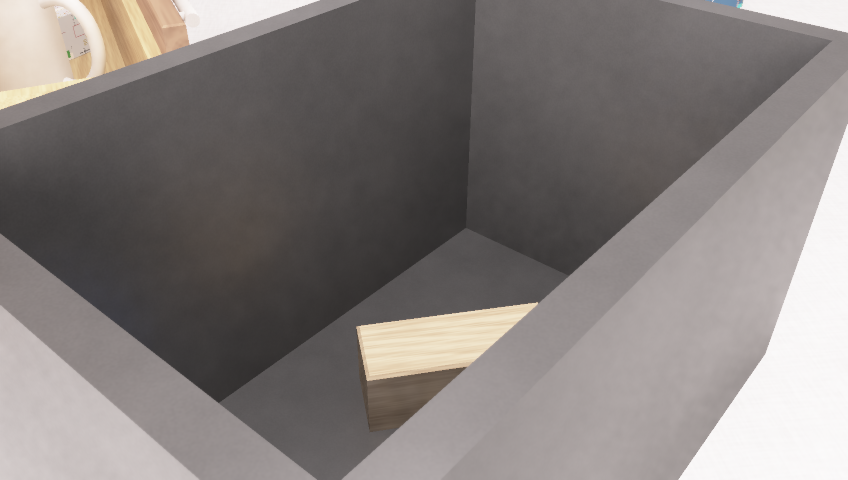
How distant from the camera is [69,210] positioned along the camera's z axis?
27.0 centimetres

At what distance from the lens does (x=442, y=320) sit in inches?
14.40

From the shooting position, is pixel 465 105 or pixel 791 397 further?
pixel 465 105

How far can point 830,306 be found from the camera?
1.428 feet

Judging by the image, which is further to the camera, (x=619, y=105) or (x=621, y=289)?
(x=619, y=105)

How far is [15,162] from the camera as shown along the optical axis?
0.248m

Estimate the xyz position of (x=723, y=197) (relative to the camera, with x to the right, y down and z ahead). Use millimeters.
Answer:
(82, -12, 212)

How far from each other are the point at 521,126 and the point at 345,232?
114 millimetres

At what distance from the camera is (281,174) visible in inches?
13.56

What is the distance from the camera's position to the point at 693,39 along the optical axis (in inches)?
13.39

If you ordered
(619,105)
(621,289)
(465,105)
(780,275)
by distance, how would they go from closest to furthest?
(621,289) < (780,275) < (619,105) < (465,105)

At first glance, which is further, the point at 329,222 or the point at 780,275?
the point at 329,222

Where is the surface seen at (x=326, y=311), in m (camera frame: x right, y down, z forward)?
(-0.052, 0.038, 0.410)

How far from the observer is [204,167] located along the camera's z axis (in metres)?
0.309

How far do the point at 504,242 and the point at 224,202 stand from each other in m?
0.201

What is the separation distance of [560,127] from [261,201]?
164 mm

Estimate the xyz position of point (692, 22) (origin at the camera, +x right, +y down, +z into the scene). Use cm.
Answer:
(11.7, -9.5, 33.7)

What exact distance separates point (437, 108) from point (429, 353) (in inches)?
5.53

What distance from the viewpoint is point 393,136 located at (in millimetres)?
397

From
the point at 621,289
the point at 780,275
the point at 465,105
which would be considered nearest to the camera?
the point at 621,289

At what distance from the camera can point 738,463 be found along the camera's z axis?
347mm

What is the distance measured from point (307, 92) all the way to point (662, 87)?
16.3 centimetres

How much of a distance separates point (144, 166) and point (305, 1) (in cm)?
61.2
